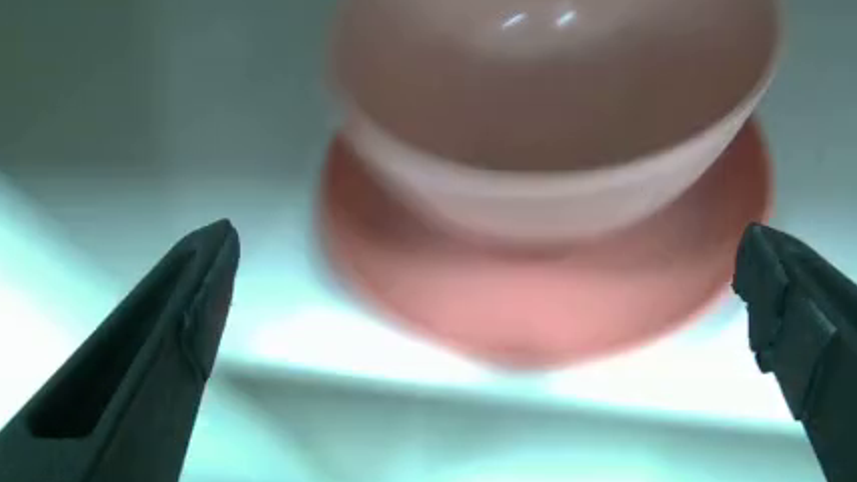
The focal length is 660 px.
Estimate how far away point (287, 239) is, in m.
0.259
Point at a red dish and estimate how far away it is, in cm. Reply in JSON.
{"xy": [557, 307], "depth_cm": 21.4}
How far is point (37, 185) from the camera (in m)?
0.306
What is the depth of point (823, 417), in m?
0.094
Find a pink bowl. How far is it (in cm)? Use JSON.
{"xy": [557, 27], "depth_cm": 25.0}
